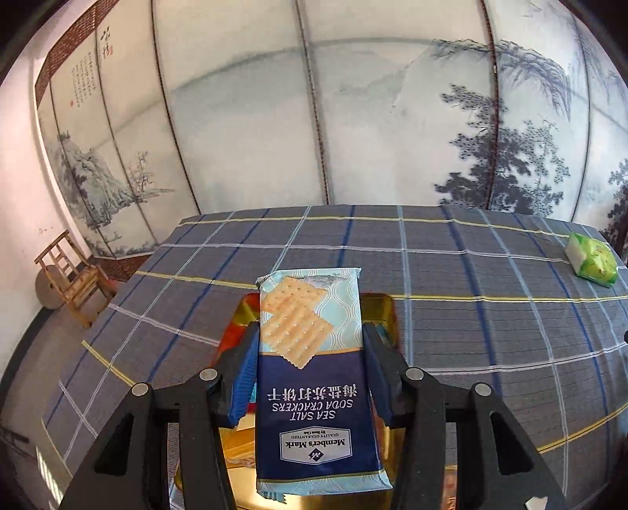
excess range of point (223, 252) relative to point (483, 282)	16.5 cm
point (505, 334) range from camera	22.6 cm
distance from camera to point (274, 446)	7.8 cm
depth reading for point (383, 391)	7.4 cm
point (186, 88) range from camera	53.2 cm
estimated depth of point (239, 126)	60.8 cm
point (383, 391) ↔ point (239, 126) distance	74.5 cm
